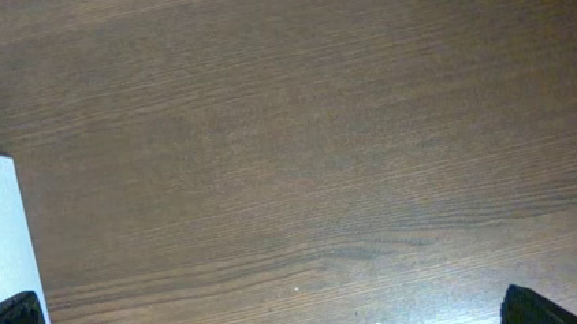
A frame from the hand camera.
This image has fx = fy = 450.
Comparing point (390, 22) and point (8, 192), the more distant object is point (390, 22).
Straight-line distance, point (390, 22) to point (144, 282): thirty-four centimetres.
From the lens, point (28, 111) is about forty centimetres away.
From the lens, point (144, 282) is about thirty-nine centimetres away.
